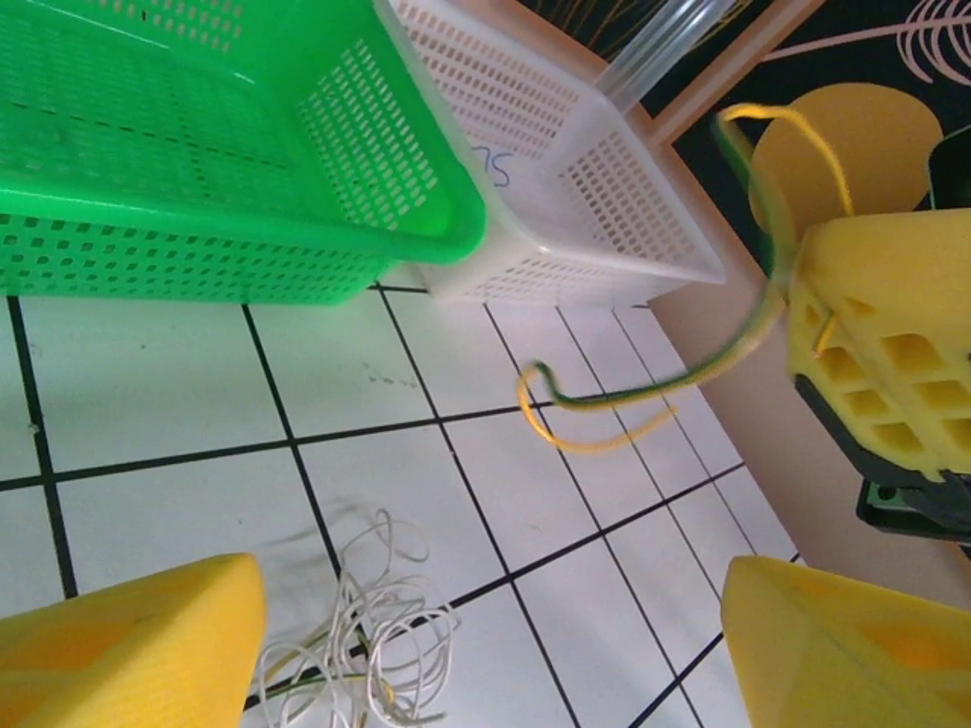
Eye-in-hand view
Question: move needed by the fingertips to reach the green basket @ column 204, row 150, gripper frame
[1] right 6.6 in, then up 1.2 in, then forward 11.9 in [2] left 6.6 in, then down 1.2 in, then forward 11.9 in [3] right 6.6 in, then down 1.2 in, then forward 11.9 in [4] left 6.6 in, then up 1.2 in, then forward 11.9 in
Answer: 4

